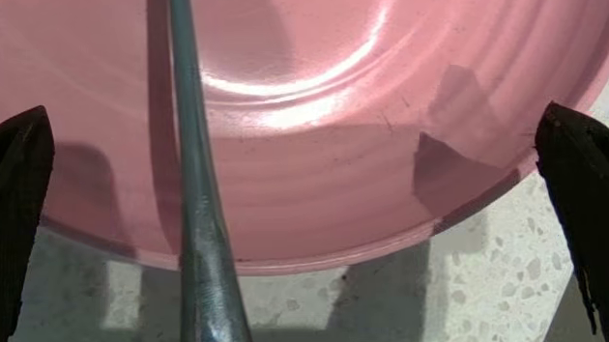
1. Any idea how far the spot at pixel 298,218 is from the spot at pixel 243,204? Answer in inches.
Around 0.5 inches.
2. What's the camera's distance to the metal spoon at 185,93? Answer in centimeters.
Around 13.5 centimeters.
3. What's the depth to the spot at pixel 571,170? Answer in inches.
Around 4.1 inches.
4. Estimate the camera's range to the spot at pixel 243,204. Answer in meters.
Around 0.145 meters.
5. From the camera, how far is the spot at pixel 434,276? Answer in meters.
Around 0.166 meters.
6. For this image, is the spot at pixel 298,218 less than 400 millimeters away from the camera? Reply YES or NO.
YES.
